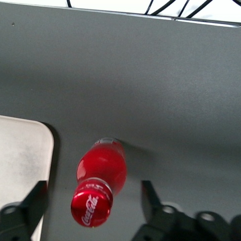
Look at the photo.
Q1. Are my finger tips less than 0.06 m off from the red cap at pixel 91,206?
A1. Yes.

